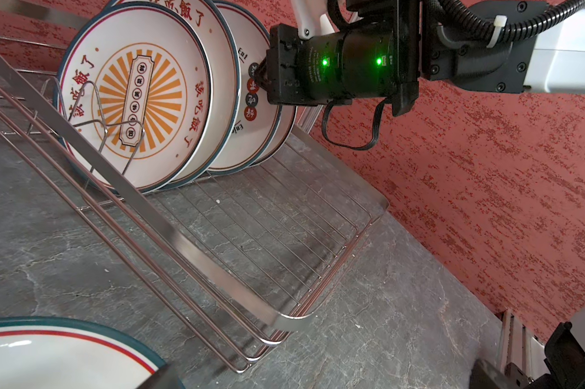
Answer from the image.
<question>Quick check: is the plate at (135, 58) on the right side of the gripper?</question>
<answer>nope</answer>
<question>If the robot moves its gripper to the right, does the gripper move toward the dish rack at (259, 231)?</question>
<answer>nope</answer>
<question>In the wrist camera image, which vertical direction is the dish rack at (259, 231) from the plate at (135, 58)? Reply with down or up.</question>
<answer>down</answer>
